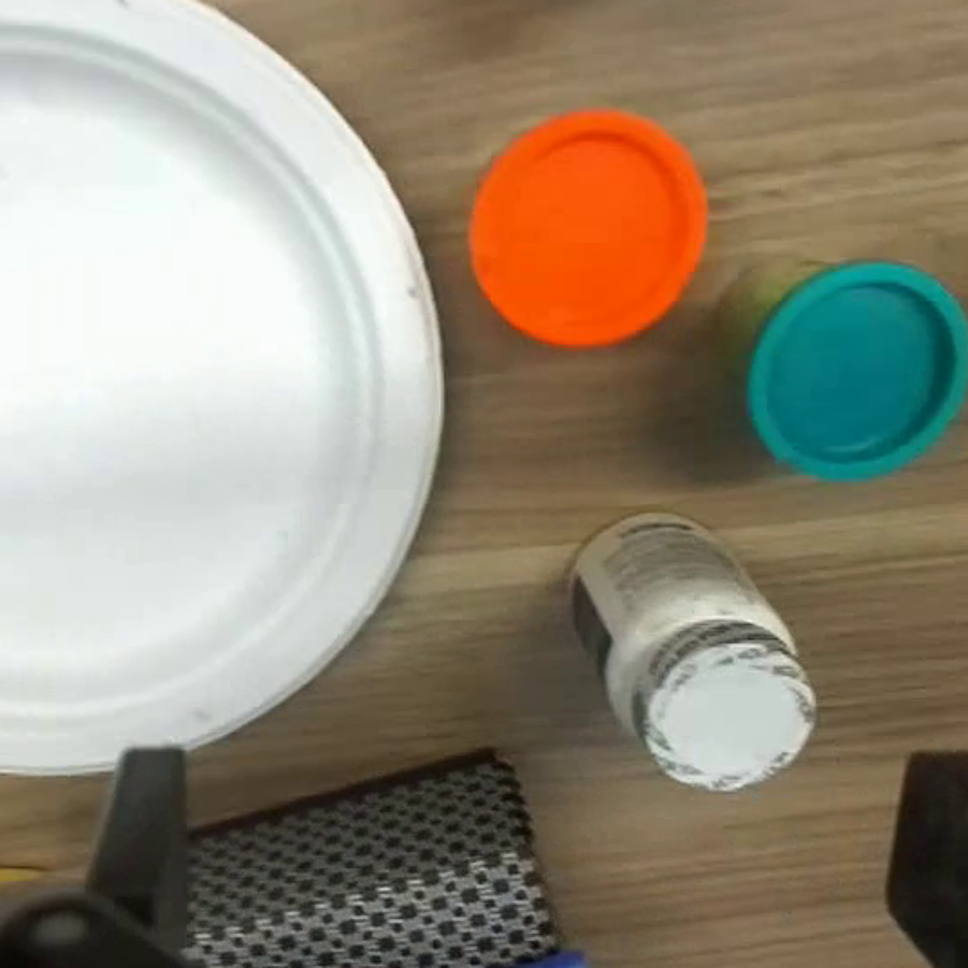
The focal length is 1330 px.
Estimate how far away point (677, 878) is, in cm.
42.7
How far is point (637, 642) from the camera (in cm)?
32.3
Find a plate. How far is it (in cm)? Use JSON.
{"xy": [19, 336], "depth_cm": 35.7}
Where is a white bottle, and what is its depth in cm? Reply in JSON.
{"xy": [687, 635], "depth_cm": 31.2}
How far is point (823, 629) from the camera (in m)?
0.392
